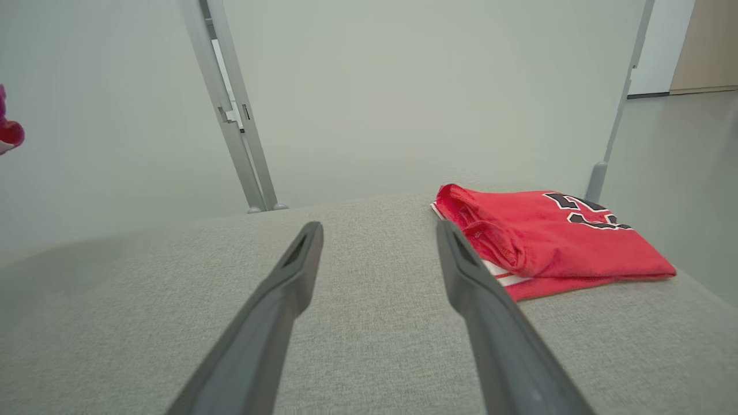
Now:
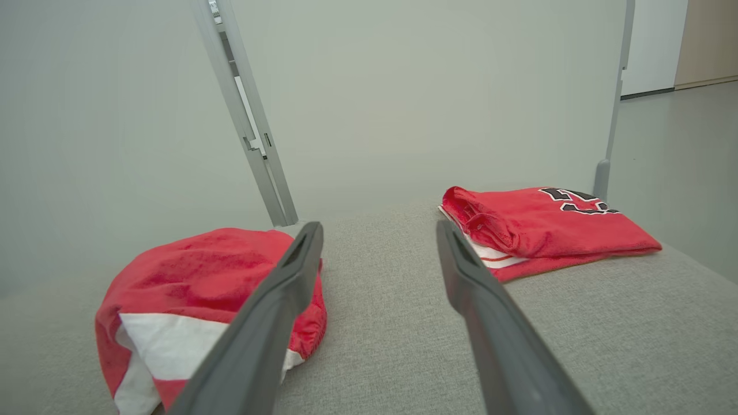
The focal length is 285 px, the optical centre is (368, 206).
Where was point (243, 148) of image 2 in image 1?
[217, 119]
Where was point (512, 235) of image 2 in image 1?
[517, 251]
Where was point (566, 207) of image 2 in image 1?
[573, 218]
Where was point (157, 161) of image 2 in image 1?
[120, 127]
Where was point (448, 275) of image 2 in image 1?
on the gripper
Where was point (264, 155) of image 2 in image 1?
[241, 128]
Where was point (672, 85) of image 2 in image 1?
[667, 90]
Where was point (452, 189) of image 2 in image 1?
[448, 187]
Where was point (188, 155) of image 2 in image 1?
[156, 123]
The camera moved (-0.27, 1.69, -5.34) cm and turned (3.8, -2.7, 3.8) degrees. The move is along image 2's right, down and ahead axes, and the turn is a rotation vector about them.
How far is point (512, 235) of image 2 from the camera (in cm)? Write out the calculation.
In image 1: (517, 251)
Lens distortion: small
Without the rotation = (517, 251) rotated by (-3.8, 2.7, -3.8) degrees = (540, 261)
Disparity in x = 540 - 512 = 28 px
Pixels from centre = 540 - 368 = 172 px
Depth = (focal length * move right - pixels from centre * move ahead) / disparity = (285 * (-0.27) - 172 * (-5.34)) / 28 = (-76.95 - (-918.48)) / 28 = 841.53 / 28 = 30.1 cm
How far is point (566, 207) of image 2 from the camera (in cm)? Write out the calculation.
In image 1: (573, 218)
Lens distortion: small
Without the rotation = (573, 218) rotated by (-3.8, 2.7, -3.8) degrees = (596, 223)
Disparity in x = 596 - 566 = 30 px
Pixels from centre = 596 - 368 = 228 px
Depth = (focal length * move right - pixels from centre * move ahead) / disparity = (285 * (-0.27) - 228 * (-5.34)) / 30 = (-76.95 - (-1217.52)) / 30 = 1140.57 / 30 = 38.0 cm
